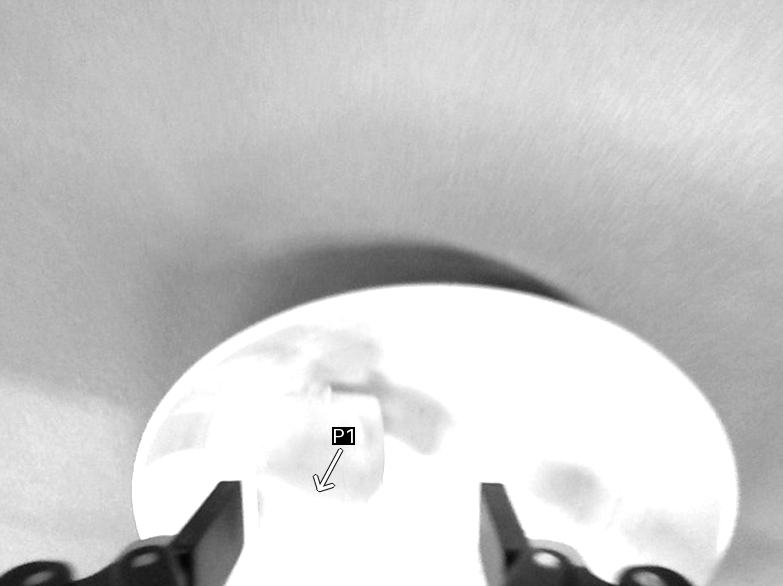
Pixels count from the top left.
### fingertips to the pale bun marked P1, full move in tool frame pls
10 millimetres to the left / 17 millimetres up / 15 millimetres back

